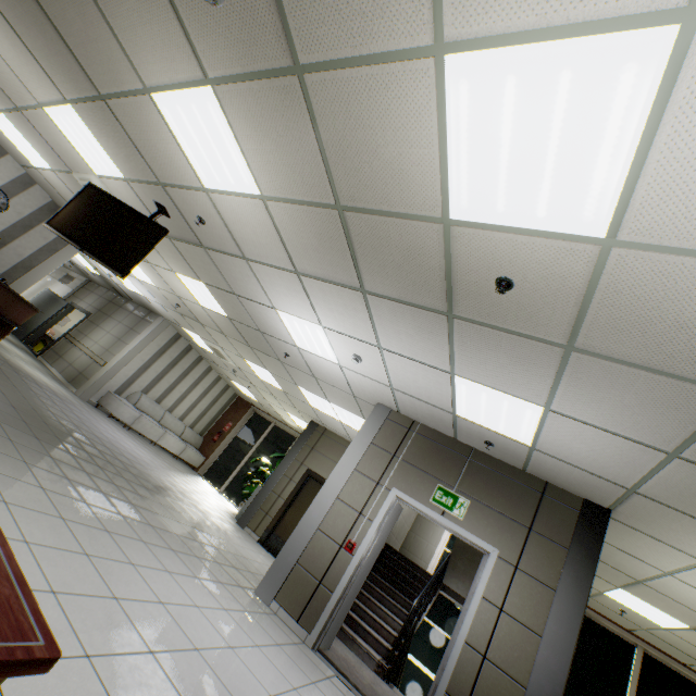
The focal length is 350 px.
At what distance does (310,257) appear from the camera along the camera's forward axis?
390 centimetres

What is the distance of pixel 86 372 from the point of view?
10.7 metres

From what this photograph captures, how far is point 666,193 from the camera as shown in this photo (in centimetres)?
171

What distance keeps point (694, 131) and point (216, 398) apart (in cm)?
1482

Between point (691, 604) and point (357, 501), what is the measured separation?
505cm

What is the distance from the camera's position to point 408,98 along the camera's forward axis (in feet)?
6.75

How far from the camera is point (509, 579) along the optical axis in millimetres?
4188

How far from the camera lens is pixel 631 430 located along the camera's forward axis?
3.07 metres

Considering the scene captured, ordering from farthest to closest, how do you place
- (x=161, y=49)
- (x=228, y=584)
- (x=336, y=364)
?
(x=336, y=364), (x=228, y=584), (x=161, y=49)

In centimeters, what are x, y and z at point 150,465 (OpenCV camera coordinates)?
(-454, 272, 801)

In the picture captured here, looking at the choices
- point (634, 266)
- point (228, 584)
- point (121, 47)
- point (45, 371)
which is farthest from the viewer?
point (45, 371)

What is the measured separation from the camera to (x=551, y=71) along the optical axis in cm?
161

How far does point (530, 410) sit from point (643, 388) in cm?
115

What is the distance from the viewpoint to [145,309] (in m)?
12.1

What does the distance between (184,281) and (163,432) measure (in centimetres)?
680

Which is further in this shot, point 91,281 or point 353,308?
point 91,281

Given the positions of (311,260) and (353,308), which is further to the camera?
(353,308)

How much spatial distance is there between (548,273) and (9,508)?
423 cm

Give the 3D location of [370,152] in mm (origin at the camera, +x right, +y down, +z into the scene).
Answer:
(159, -1388, 2475)

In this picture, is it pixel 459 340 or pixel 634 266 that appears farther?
pixel 459 340

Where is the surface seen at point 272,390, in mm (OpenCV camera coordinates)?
(-2269, 1289, 10445)

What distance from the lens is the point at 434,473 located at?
203 inches

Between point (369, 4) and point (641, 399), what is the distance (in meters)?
3.26
